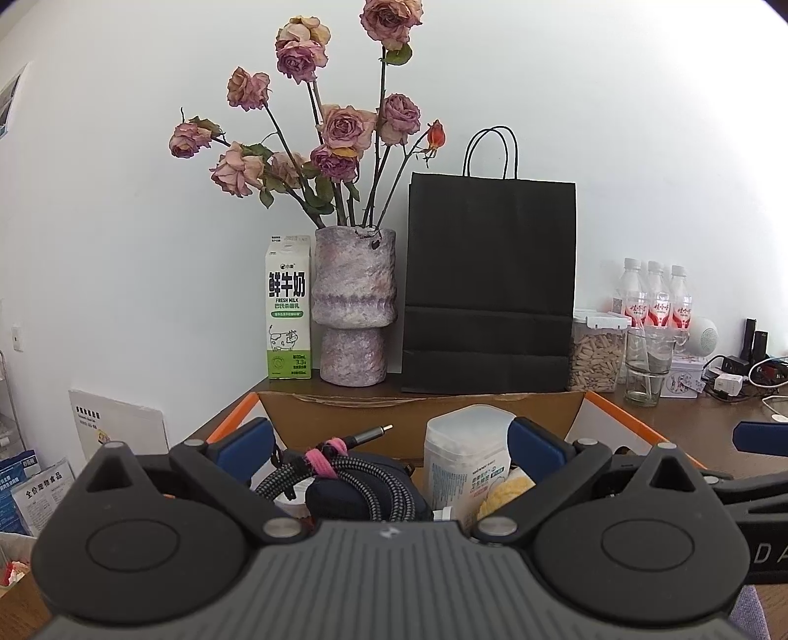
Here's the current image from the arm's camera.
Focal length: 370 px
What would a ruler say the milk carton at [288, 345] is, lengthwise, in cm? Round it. 24 cm.
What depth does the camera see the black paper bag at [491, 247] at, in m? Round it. It's about 0.52 m away.
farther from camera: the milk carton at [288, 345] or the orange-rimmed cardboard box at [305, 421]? It would be the milk carton.
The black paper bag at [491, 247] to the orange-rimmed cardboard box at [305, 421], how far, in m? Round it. It's about 0.36 m.
